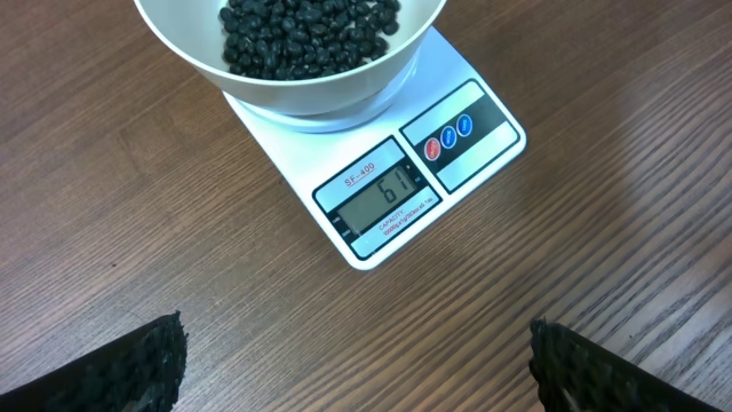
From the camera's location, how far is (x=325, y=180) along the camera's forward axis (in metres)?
0.241

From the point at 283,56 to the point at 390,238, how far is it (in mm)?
132

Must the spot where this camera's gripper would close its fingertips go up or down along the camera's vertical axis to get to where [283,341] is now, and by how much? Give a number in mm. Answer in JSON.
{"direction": "down", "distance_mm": 52}

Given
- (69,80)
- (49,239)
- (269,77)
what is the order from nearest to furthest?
(269,77) → (49,239) → (69,80)

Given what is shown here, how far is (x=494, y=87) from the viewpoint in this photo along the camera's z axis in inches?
11.22

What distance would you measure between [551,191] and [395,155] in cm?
11.8

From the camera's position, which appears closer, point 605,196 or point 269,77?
point 269,77

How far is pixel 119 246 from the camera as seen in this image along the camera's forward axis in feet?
0.820

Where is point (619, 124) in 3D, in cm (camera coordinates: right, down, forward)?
(19.2, -6.3, 28.0)

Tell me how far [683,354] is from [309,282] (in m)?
0.250

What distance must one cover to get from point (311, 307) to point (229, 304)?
0.177 ft

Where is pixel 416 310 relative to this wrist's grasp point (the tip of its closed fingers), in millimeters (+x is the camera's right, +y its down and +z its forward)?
(33, 34, 149)

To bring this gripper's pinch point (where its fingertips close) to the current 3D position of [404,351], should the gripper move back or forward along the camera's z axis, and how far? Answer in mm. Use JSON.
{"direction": "forward", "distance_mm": 142}

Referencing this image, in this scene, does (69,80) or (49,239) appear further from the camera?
(69,80)

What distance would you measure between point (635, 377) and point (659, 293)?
0.239 m

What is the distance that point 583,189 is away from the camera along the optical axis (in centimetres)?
26.7

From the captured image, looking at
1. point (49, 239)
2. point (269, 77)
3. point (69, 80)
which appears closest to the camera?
point (269, 77)

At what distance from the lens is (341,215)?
0.780 ft

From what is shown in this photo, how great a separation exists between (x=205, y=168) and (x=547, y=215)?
0.245 meters

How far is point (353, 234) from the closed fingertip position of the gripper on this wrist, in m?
0.142

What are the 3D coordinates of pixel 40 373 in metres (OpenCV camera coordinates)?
(-0.204, 0.104, 0.230)

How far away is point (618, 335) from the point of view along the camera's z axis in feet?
0.797

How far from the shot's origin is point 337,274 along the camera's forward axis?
24.8 centimetres

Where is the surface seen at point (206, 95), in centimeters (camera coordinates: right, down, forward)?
(-12.1, -8.4, 27.9)

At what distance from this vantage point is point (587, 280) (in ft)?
0.823

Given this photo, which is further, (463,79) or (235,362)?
(463,79)

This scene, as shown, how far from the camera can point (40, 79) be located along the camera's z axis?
280mm
